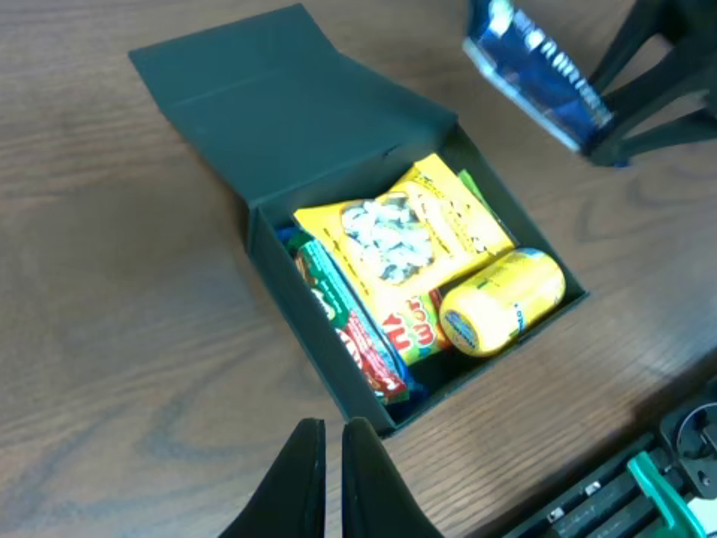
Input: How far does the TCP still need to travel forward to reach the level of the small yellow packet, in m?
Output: 0.296
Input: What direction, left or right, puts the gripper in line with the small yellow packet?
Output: right
